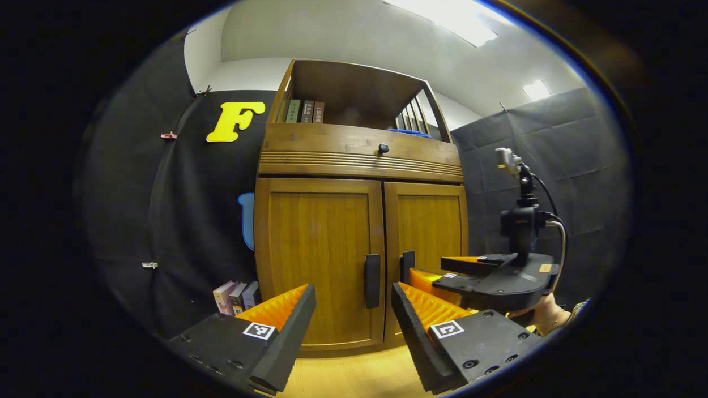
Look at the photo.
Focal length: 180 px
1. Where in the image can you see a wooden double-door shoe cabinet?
<358, 163>
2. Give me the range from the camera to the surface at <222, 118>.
Depth: 70.9 cm.
